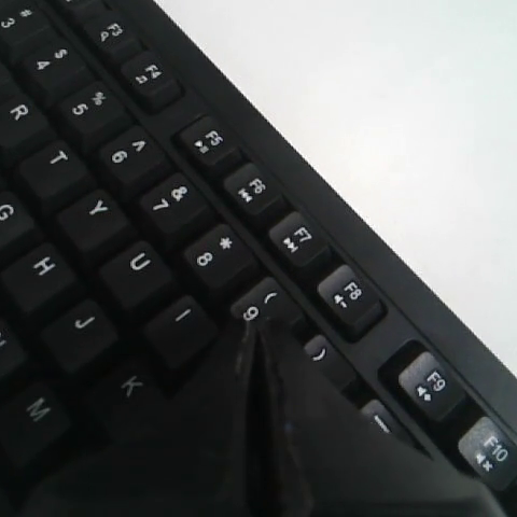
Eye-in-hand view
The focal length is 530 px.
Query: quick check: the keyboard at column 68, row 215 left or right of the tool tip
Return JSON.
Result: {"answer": "left"}
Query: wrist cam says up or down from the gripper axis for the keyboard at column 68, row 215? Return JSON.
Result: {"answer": "up"}
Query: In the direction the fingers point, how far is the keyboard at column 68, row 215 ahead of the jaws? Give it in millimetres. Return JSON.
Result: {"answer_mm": 33}
